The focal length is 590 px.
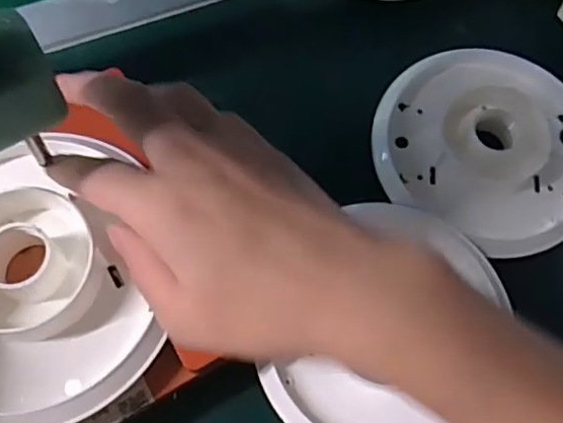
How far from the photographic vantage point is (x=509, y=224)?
1.069 ft

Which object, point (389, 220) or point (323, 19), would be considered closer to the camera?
point (389, 220)

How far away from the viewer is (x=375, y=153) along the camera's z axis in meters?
0.33

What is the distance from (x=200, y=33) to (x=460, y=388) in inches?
10.52

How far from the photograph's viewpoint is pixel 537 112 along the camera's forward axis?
0.33 metres

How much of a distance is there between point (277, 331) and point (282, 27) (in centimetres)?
24.8

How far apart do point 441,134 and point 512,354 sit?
16.1 cm

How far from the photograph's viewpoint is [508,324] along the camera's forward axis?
0.21 metres

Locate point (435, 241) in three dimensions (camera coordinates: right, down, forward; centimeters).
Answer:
(7.8, 1.4, 30.1)

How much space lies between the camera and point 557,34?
14.95 inches

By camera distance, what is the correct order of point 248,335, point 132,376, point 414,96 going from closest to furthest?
point 248,335 → point 132,376 → point 414,96

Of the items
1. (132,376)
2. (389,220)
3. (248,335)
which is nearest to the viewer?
(248,335)

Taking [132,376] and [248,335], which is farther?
[132,376]

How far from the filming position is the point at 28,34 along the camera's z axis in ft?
0.57

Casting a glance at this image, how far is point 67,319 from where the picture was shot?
0.751ft

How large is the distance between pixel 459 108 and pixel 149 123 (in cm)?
20.6

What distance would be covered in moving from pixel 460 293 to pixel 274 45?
0.754 ft

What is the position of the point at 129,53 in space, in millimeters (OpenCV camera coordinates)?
(-96, -100, 362)

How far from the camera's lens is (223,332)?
0.615 feet

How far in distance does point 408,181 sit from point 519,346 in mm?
139

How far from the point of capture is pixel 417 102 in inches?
13.62

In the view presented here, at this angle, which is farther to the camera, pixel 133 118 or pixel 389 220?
pixel 389 220

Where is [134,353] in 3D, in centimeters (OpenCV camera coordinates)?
(-5.8, 5.5, 23.6)
